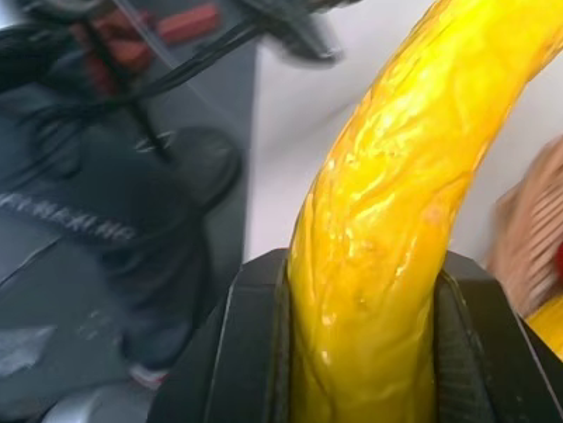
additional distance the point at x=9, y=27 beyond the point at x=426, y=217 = 222mm
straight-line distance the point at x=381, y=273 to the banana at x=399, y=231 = 6mm
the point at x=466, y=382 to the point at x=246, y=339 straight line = 27mm
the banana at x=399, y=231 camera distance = 71mm
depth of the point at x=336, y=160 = 80mm
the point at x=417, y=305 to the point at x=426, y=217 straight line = 12mm
